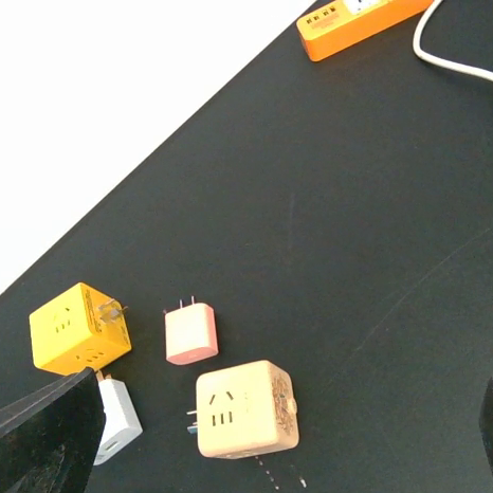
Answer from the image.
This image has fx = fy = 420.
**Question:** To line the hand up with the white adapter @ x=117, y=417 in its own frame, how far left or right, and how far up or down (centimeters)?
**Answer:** left 14.7 centimeters; down 19.9 centimeters

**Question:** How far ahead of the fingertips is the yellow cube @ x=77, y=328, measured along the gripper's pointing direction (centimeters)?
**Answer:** roughly 22.1 centimeters

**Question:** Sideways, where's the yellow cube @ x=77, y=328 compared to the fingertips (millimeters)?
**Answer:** left 188 millimeters

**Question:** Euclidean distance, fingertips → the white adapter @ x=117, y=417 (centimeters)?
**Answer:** roughly 30.5 centimeters

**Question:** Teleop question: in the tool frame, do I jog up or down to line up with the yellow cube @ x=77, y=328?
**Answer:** down

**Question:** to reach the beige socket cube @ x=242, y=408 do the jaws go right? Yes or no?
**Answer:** no

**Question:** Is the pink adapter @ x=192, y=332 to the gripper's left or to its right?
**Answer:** left

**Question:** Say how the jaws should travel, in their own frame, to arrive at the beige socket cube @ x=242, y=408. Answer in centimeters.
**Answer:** left 3.5 centimeters; down 14.3 centimeters; forward 13.6 centimeters

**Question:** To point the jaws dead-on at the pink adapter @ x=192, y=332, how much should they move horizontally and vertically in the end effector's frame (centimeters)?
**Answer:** left 8.8 centimeters; down 14.2 centimeters

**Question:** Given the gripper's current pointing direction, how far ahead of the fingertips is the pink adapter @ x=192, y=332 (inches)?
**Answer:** roughly 8.7 inches

